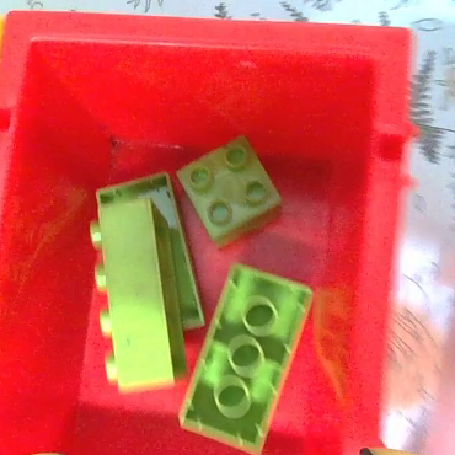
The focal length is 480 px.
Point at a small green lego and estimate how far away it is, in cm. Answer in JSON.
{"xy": [261, 310], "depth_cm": 18.3}
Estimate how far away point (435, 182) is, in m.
0.20
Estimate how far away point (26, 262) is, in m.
0.16
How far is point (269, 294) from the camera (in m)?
0.18
